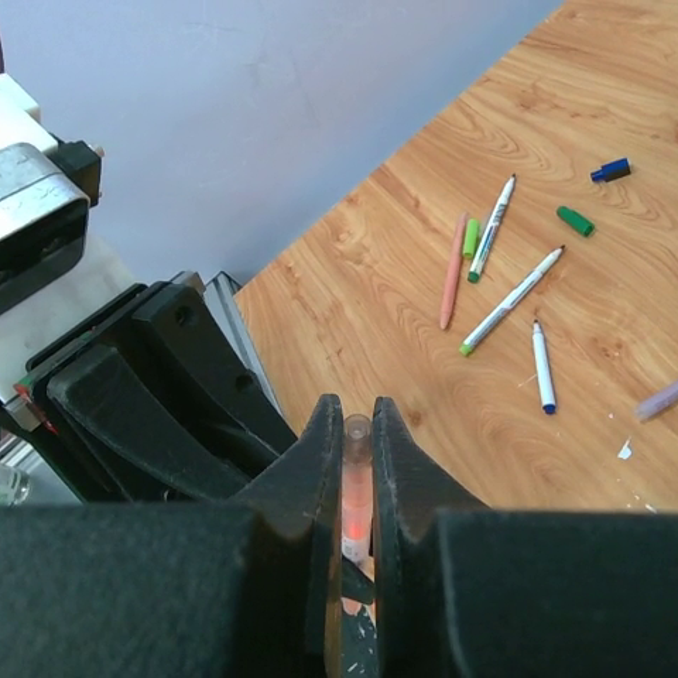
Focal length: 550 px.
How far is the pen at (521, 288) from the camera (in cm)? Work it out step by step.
Physical span ≈ 13.2 cm
Opposite edges: (461, 352), (562, 246)
Span in pixels = √((562 - 461)² + (352 - 246)²) = 146 px
Depth = focal length · physical span / span in pixels = 550 · 13.2 / 146 = 49.7 cm
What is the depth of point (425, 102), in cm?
75.5
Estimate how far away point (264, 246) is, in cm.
78.9
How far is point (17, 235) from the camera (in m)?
0.140
